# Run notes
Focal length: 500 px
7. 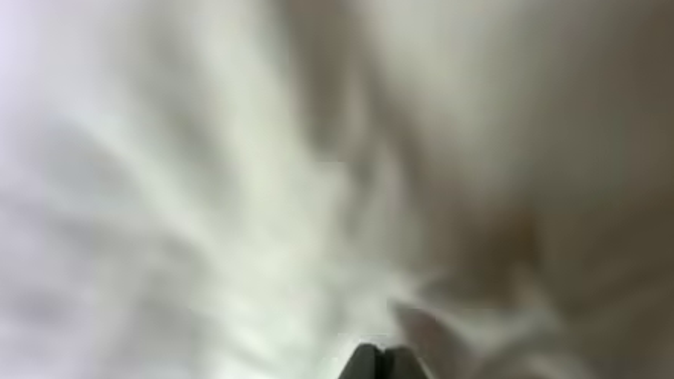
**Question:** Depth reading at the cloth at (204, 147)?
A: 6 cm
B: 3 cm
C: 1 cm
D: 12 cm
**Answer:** D

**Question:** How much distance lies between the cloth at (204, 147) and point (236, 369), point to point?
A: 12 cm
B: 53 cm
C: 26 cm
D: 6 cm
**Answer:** D

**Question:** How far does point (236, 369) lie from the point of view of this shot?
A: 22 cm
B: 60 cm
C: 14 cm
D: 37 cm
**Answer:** C

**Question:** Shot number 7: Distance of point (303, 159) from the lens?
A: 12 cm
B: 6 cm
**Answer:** A

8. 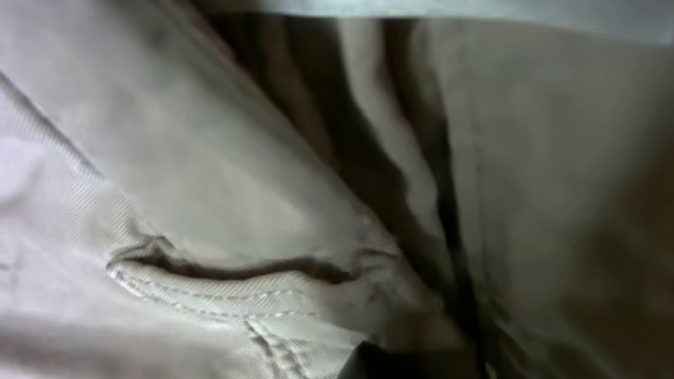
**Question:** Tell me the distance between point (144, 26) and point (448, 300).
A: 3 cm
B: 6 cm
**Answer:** B

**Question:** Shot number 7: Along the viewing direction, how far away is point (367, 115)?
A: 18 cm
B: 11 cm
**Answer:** B

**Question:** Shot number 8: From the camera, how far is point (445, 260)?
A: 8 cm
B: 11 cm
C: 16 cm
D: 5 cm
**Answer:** A

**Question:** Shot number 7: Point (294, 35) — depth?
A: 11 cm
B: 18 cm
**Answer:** A

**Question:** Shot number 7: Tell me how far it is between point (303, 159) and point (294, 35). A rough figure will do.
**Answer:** 3 cm

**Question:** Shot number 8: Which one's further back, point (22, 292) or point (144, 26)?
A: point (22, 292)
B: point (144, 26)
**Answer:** A

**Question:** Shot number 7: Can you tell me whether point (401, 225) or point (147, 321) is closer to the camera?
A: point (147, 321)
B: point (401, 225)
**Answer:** B

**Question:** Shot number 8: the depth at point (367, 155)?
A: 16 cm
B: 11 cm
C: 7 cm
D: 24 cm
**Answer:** C

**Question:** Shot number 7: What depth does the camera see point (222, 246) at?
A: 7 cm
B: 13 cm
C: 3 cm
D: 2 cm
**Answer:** B

